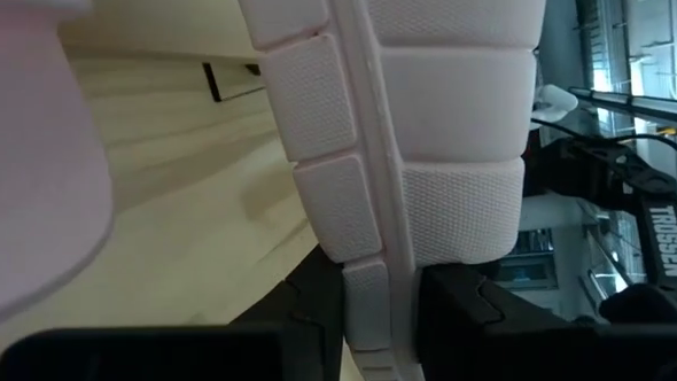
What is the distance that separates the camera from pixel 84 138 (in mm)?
93

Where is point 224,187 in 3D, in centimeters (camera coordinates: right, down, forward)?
(-12.5, -0.3, 40.5)

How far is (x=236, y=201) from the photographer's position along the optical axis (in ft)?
1.380

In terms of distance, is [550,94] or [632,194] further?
[550,94]

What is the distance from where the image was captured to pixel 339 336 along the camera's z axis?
0.081m

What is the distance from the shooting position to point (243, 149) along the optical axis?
45.1cm

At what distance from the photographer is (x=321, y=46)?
78mm

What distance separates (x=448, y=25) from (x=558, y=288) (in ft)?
17.744

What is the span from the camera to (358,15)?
0.244ft

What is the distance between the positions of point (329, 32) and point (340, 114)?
1.7 cm

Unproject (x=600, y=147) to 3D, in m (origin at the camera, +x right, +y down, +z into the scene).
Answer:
(0.331, -0.054, 0.464)

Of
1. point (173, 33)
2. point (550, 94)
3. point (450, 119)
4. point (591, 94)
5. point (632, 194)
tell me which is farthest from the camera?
point (591, 94)

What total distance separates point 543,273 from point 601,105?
2.118m

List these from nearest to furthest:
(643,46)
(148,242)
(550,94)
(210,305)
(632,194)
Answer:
1. (148,242)
2. (210,305)
3. (632,194)
4. (550,94)
5. (643,46)

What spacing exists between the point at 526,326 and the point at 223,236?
0.366 metres

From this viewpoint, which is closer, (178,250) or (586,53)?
(178,250)

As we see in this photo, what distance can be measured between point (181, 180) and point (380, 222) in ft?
1.008

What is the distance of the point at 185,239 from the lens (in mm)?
342

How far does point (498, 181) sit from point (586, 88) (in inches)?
202.94

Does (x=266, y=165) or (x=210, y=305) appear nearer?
(x=210, y=305)

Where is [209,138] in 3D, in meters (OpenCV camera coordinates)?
(-0.138, -0.056, 0.396)

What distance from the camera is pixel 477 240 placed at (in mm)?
88

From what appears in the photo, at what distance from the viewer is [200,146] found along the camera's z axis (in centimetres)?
38.1
